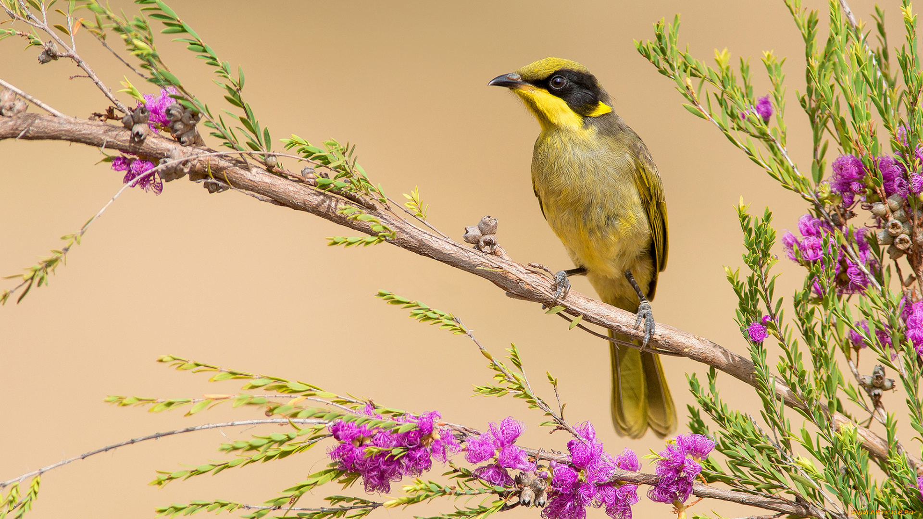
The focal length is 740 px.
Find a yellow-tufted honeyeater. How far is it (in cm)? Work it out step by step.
Location: (603, 218)
Edge pixels: (558, 60), (661, 434)
Span in the image = sqrt((661 - 558)^2 + (434 - 60)^2) = 388 px
Real span ≈ 16.5 cm
Distance = focal length * real span / span in the image = 740 * 16.5 / 388 = 31.5 cm
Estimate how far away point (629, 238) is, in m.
0.314
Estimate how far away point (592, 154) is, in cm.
30.9
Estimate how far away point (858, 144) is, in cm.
19.2
